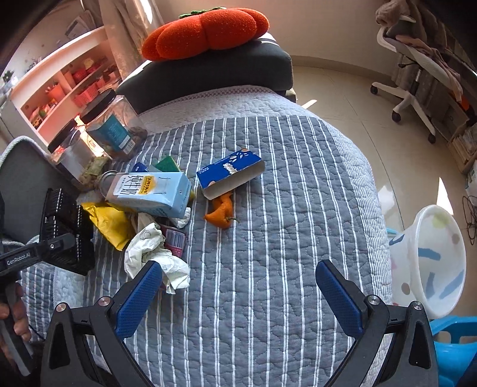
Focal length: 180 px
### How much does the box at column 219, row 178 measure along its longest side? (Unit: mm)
91 mm

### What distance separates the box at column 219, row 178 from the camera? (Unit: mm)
243 mm

